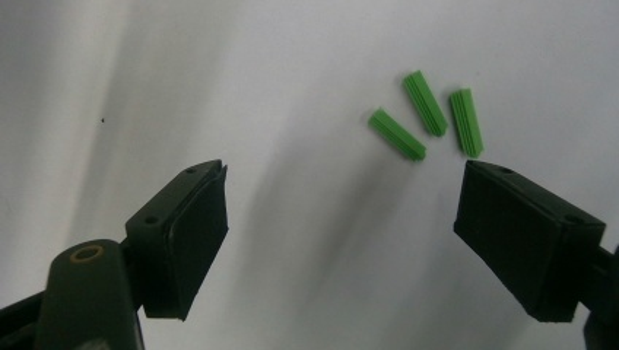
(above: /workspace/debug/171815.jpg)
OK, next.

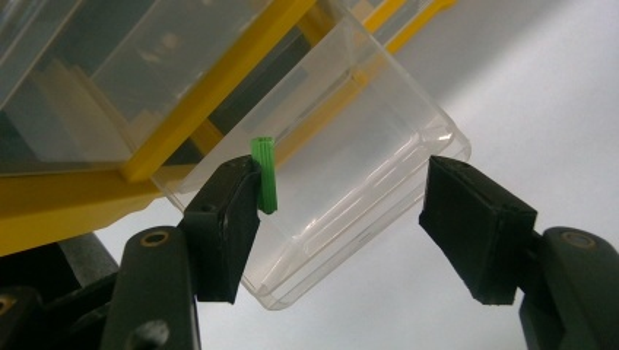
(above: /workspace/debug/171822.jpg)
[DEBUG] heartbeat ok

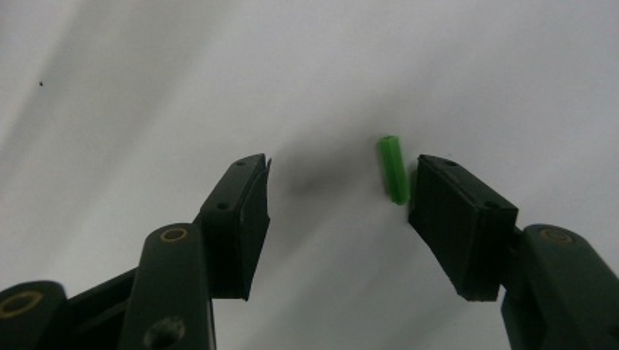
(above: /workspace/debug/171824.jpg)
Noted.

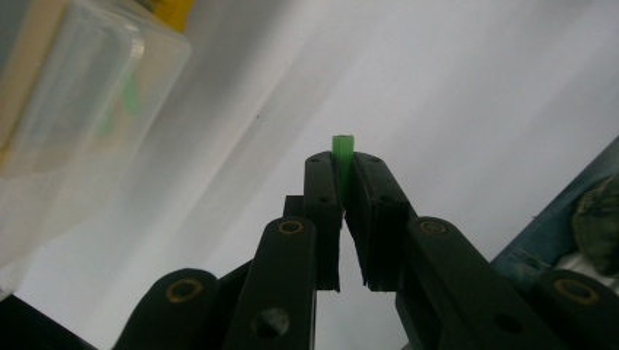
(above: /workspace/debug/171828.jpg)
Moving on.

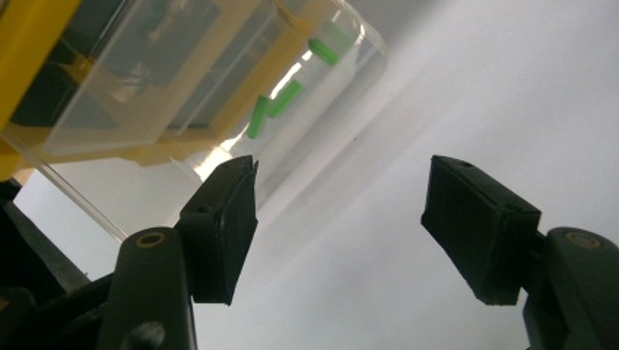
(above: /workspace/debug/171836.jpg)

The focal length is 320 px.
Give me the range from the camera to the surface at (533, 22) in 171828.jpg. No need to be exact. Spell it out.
Ten inches.

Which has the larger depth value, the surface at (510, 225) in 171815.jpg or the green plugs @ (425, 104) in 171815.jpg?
The green plugs @ (425, 104) in 171815.jpg.

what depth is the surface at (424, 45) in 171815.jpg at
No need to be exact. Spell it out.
Five inches.

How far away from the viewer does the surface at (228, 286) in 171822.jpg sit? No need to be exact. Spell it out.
Three inches.

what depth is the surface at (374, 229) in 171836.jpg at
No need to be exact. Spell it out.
Twelve inches.

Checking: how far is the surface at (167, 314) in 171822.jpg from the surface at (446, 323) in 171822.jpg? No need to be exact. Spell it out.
Fourteen inches.

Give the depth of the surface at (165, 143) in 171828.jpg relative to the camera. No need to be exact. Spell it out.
Twelve inches.

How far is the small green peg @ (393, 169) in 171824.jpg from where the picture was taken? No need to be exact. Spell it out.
Five inches.

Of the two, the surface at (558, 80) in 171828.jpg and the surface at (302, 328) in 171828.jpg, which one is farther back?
The surface at (558, 80) in 171828.jpg.

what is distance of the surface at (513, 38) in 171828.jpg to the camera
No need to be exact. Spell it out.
Ten inches.

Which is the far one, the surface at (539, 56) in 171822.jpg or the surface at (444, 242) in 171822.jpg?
The surface at (539, 56) in 171822.jpg.

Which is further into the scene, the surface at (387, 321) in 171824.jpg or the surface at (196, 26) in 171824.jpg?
The surface at (387, 321) in 171824.jpg.

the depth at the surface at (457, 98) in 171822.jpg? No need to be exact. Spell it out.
Twelve inches.

